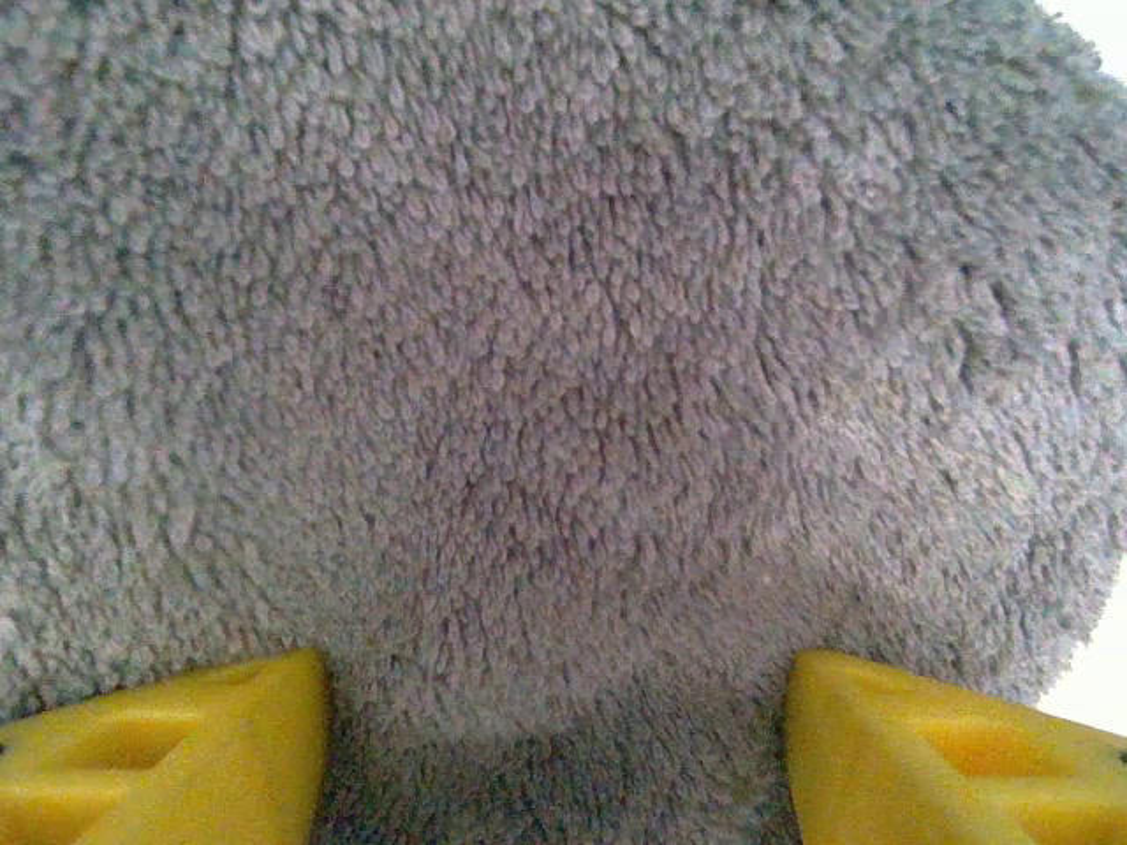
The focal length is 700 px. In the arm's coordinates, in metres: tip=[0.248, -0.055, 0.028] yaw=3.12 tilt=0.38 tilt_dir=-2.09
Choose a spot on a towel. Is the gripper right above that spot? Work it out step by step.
Towel: pixel (560, 361)
Spot straight below the gripper: (557, 681)
Offset right in the image ~ -0.002 m
Offset up in the image ~ 0.043 m
Image right, in the arm's axes = (cos(yaw), sin(yaw)) = (cos(3.12), sin(3.12)) = (-1.000, 0.022)
Image up, in the arm's axes = (-sin(yaw), cos(yaw)) = (-0.022, -1.000)
Move = offset right * image right + offset up * image up = -0.002 * (-1.000, 0.022) + 0.043 * (-0.022, -1.000) = (0.001, -0.043) m
Goal = tip + move = (0.248, -0.055) + (0.001, -0.043) = (0.249, -0.098) m
Distance to move = sqrt(0.001**2 + (-0.043)**2) = 0.043 m
Lined up (within 0.02 m)? 0.043 >= 0.02, so no
